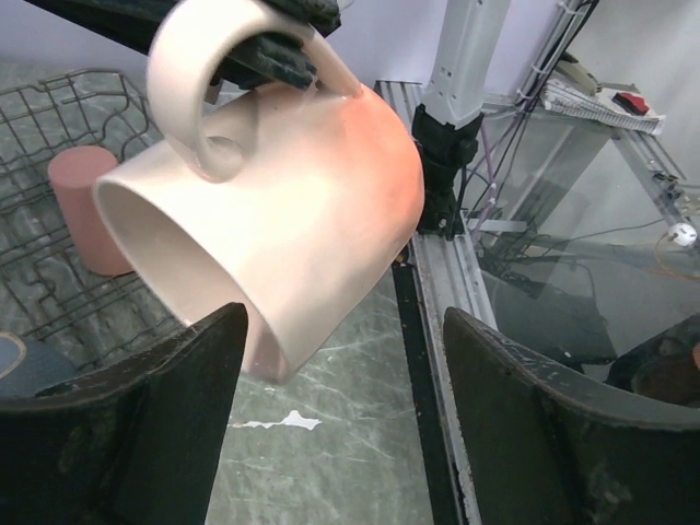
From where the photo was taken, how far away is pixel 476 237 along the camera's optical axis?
0.640 meters

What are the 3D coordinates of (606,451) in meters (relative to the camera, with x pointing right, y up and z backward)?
(0.038, -0.027, -0.062)

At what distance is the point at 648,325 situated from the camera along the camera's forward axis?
599 millimetres

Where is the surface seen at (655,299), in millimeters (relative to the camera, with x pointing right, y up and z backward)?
(457, -50, -631)

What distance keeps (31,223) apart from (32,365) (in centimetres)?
26.3

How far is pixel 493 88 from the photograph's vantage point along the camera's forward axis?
864 mm

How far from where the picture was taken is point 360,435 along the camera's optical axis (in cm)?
43.7

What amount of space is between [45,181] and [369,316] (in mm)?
466

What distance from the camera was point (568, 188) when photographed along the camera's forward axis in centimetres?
75.7

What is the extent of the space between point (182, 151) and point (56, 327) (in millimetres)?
452

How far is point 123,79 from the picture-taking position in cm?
71.4

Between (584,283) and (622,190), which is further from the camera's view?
(622,190)

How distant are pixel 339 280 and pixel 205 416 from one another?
0.053 metres

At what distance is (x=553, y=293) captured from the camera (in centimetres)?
60.6

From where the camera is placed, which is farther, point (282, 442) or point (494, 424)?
point (282, 442)

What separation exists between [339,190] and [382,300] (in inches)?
16.53

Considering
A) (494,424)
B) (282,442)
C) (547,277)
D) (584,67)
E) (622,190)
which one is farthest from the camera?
(584,67)

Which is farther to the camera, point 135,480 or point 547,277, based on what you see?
point 547,277

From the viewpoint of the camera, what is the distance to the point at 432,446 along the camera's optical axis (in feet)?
1.466

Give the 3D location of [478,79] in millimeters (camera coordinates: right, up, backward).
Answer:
(147, 211, -483)

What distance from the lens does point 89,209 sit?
1.374ft

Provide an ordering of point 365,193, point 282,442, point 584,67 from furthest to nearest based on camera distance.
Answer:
point 584,67 > point 282,442 > point 365,193

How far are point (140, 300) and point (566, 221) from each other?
0.645 metres
